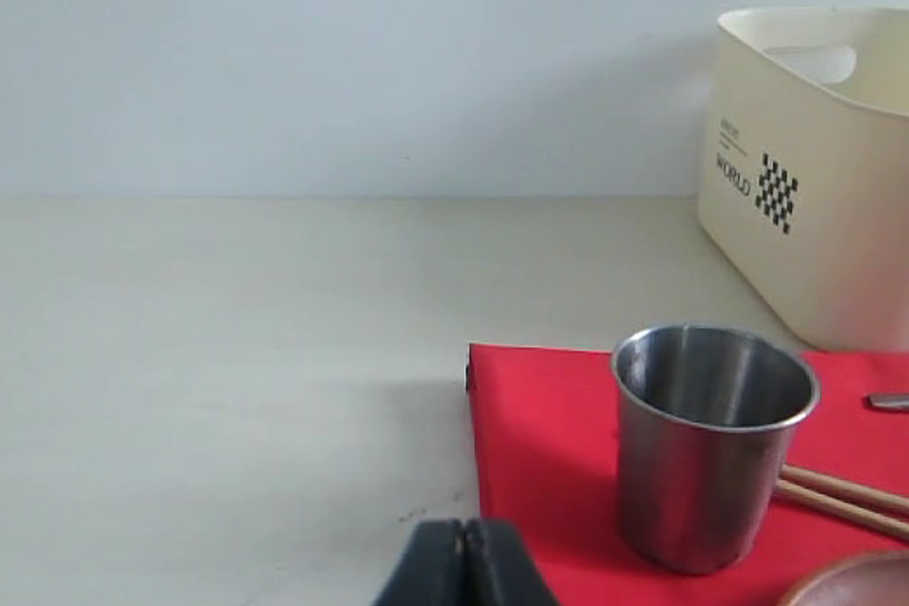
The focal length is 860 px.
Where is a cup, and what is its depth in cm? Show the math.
Position in the image: (716, 400)
Edges: (637, 550), (735, 330)
Apparent size = √((735 − 637)² + (550 − 330)²) = 241 px
Physical size ≈ 9.7 cm
Depth = focal length × physical size / apparent size = 860 × 9.7 / 241 = 34.6 cm
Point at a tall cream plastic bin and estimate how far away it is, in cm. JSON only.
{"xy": [862, 192], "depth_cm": 43.2}
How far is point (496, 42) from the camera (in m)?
0.60
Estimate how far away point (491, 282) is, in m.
0.55
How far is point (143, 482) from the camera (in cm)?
39.2
